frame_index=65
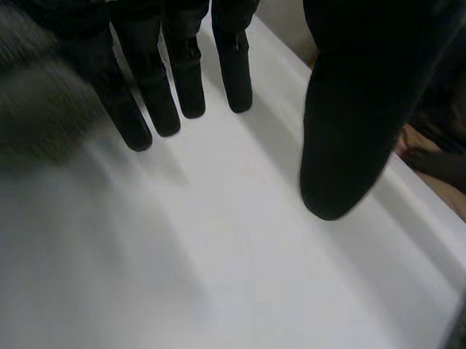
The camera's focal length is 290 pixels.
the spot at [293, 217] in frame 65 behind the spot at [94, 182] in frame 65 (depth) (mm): 61
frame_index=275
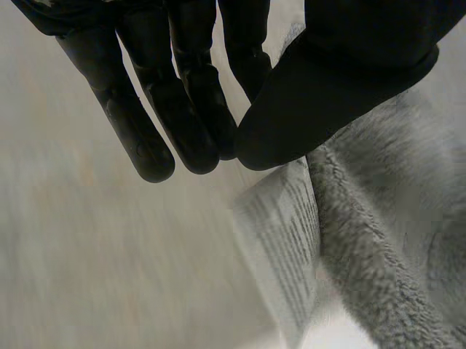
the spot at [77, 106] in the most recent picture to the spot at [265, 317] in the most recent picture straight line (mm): 578
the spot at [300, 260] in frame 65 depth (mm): 390
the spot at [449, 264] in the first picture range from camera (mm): 464
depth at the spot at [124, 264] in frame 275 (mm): 548
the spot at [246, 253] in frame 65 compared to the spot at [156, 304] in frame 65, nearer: spot at [156, 304] in frame 65
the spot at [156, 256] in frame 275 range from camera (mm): 562
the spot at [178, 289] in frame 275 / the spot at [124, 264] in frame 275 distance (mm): 116
